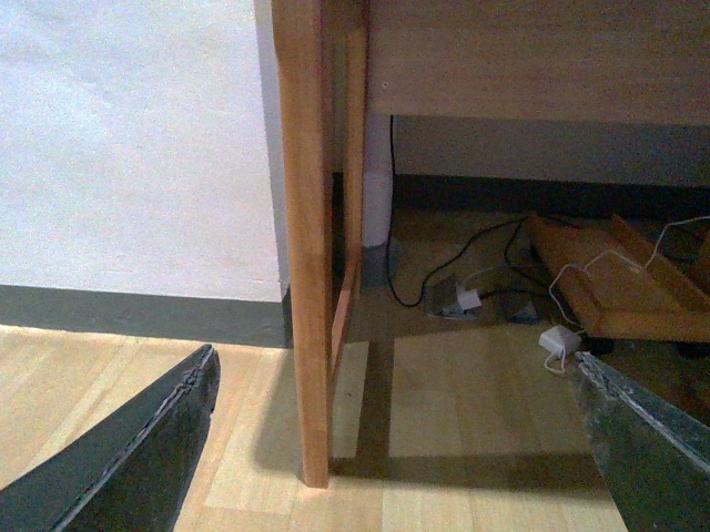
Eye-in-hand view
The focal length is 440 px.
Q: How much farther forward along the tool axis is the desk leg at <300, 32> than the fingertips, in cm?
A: 28.8 centimeters.
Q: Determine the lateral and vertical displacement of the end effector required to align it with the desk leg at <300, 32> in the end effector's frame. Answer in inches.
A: 1.9 inches to the left / 2.4 inches up.
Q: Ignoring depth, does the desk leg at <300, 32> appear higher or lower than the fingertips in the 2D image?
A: Higher.
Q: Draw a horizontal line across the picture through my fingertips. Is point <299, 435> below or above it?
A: Below.
